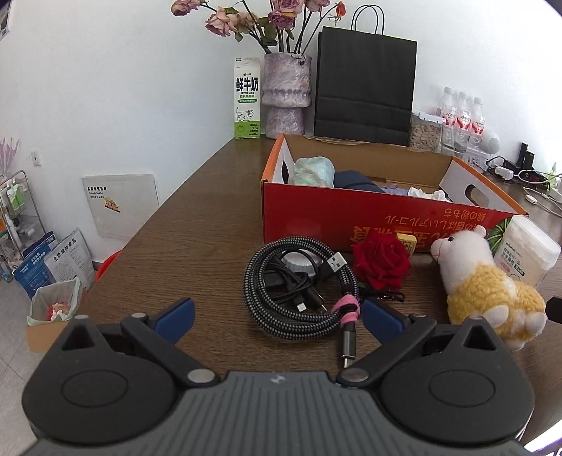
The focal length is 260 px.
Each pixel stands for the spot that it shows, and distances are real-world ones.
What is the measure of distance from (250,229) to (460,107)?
77.4 centimetres

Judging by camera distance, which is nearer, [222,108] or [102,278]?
[102,278]

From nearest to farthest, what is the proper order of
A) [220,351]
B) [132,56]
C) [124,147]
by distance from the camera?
[220,351] → [132,56] → [124,147]

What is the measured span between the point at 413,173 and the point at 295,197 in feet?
1.033

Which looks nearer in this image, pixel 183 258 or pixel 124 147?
pixel 183 258

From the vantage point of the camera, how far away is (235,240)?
283mm

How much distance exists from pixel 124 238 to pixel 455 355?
4.200 ft

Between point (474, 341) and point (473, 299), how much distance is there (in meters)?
0.099

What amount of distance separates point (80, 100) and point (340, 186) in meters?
1.081

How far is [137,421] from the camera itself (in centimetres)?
3.8

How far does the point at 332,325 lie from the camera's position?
17.7 cm

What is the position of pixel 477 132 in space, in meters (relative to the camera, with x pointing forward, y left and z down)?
(0.613, -0.635, -0.327)

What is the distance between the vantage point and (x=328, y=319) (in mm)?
179

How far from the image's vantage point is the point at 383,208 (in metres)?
0.229

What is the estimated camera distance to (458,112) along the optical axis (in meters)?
0.605

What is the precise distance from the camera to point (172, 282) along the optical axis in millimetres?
225

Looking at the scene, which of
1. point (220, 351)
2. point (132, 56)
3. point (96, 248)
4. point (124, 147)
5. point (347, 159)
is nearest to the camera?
point (220, 351)

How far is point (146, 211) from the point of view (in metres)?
0.984

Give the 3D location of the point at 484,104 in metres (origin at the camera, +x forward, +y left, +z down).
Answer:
(0.594, -0.692, -0.440)

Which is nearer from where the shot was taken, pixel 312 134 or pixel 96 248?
pixel 312 134

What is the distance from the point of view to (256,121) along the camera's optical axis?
672mm

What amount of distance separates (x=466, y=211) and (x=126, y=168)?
1063mm

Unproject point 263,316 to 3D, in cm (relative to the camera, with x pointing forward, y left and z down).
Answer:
(17.6, 1.1, 5.7)
